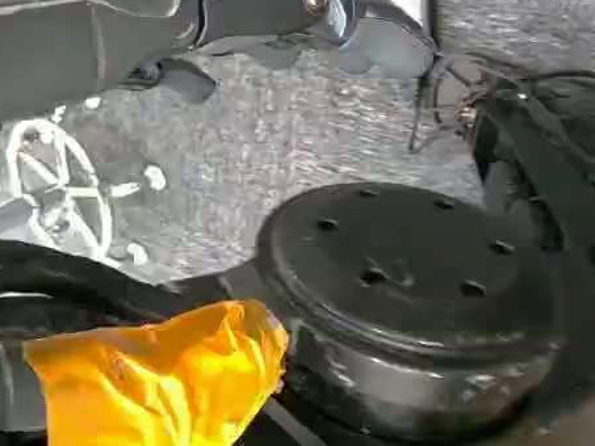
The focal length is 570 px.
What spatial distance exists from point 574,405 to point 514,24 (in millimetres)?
523

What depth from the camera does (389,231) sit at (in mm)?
219

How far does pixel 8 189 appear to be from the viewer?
122.0 centimetres

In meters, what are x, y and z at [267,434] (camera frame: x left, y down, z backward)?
(0.010, 0.070, -0.188)

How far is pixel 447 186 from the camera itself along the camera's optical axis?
752 mm

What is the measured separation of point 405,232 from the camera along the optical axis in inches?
8.62

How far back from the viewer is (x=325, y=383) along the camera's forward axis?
18.7cm

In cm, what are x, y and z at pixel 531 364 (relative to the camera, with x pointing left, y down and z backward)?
(-7.4, 4.5, -18.1)

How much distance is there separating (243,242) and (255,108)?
25.7cm

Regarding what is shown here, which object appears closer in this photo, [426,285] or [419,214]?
[426,285]

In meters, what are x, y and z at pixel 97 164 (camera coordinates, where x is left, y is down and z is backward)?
(0.414, -0.121, -1.154)

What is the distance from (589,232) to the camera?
0.352m

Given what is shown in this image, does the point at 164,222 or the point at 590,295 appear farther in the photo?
the point at 164,222

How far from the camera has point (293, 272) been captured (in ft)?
0.637

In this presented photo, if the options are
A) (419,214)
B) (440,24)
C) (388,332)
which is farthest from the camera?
(440,24)

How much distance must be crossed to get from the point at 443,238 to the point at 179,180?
87.6 cm

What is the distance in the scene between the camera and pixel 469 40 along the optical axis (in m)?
0.663

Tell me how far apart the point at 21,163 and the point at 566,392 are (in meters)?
1.215

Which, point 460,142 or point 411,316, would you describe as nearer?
point 411,316

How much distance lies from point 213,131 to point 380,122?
315mm

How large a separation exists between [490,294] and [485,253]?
25mm

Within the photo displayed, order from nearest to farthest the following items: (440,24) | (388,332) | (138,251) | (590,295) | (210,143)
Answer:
1. (388,332)
2. (590,295)
3. (440,24)
4. (210,143)
5. (138,251)

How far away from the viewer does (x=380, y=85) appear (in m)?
0.750
